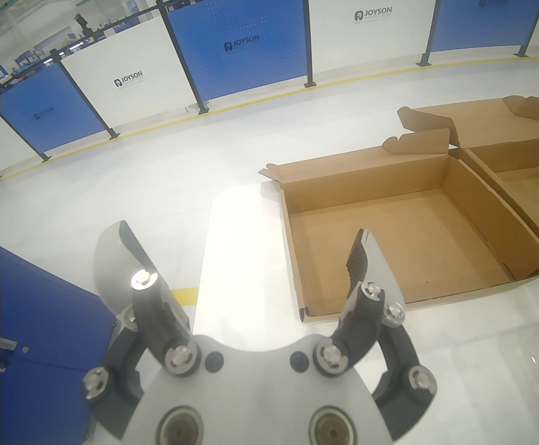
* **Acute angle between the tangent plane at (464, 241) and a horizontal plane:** 1 degree
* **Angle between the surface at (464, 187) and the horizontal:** 88 degrees
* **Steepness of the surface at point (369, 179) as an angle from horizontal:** 75 degrees
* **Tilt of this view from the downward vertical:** 40 degrees
